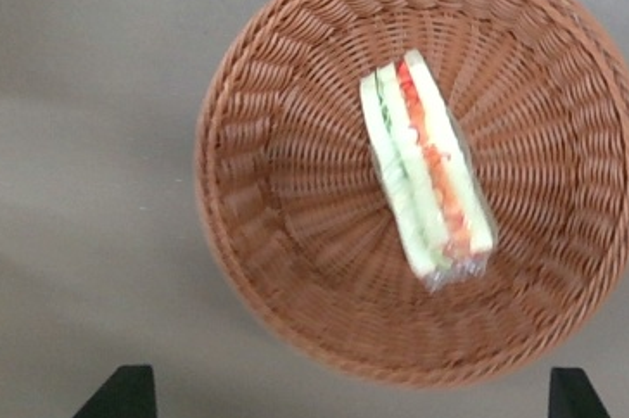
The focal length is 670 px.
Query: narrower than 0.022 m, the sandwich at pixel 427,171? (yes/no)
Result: No.
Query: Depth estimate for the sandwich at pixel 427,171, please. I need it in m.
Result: 0.389
